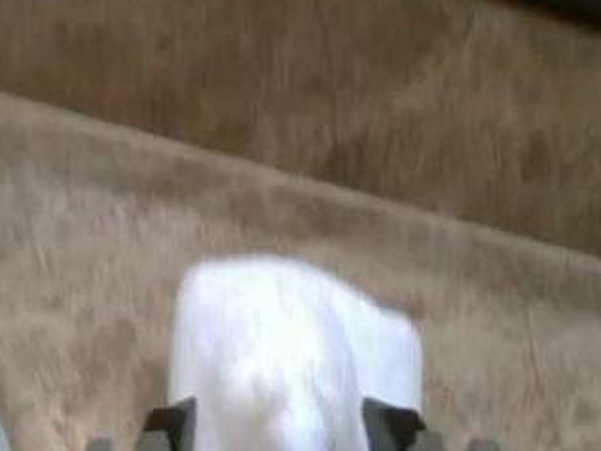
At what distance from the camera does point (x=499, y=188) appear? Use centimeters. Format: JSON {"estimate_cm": 42.2}
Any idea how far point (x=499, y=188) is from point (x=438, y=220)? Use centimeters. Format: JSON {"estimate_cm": 4.2}
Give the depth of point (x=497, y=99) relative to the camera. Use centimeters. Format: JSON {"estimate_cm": 39.2}
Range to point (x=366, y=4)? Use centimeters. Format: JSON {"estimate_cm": 36.5}
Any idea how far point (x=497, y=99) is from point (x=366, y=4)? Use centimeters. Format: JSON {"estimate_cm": 9.6}
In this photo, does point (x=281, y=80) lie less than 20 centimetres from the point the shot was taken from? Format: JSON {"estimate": false}
